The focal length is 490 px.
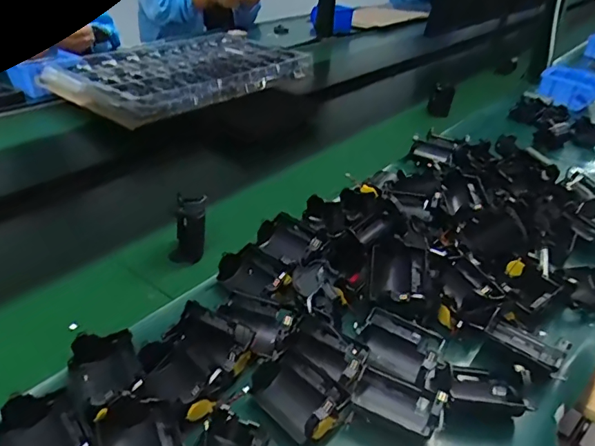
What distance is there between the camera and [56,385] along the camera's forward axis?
1.237 ft

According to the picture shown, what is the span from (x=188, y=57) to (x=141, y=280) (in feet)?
2.392

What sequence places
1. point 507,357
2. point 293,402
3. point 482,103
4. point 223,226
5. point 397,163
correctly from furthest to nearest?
point 482,103, point 397,163, point 223,226, point 507,357, point 293,402

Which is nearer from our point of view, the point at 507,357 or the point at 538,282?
the point at 507,357

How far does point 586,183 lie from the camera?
28.45 inches

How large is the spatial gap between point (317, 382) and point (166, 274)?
230mm

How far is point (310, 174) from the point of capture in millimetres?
910

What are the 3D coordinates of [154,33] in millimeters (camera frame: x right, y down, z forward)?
(-507, -673, 1728)

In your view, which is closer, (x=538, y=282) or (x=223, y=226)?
(x=538, y=282)

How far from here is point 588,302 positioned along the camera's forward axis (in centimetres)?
54.0

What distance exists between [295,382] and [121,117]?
60.6 cm

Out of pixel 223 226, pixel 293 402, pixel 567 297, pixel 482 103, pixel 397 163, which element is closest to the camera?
pixel 293 402

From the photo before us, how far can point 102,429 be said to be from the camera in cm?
35.7

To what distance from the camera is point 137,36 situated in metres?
1.833

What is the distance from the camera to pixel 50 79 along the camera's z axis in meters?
0.908

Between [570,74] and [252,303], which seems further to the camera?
[570,74]

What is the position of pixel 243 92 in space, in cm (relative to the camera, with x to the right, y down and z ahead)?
(-10.9, -26.2, 98.1)

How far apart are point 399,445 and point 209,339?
0.596 feet

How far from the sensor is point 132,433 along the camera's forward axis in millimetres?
362

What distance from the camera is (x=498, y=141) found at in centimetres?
83.2

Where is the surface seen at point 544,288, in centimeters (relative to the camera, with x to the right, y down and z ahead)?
(28.0, 7.4, 55.2)

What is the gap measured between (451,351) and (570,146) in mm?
634

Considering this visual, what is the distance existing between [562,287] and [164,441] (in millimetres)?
431
